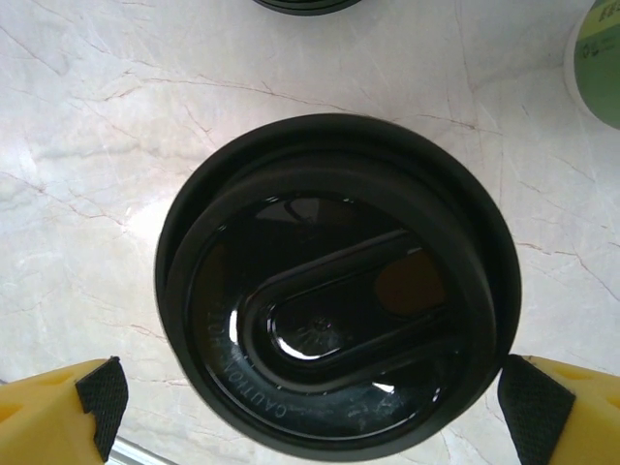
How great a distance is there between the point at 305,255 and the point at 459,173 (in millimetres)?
38

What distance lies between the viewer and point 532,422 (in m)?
0.080

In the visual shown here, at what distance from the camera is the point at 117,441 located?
0.881ft

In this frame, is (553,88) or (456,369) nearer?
(456,369)

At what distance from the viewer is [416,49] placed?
170 millimetres

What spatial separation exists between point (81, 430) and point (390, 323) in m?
0.067

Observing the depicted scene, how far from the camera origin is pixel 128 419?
26.1 centimetres

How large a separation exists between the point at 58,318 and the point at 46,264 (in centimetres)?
3.7

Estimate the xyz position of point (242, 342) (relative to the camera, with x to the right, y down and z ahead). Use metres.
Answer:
(-0.014, 0.024, 0.085)

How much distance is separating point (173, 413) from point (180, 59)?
0.218 meters

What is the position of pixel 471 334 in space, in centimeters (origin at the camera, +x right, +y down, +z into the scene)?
(3.4, 2.0, 7.7)

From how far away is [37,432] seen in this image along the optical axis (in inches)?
2.55

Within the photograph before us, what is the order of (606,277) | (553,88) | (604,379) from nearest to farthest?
1. (604,379)
2. (553,88)
3. (606,277)

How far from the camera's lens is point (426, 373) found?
0.271ft

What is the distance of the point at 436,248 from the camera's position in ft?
0.236

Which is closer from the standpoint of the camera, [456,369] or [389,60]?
[456,369]

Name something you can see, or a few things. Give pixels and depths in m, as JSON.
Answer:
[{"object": "lid", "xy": [334, 292], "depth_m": 0.081}]

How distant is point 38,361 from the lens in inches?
10.16
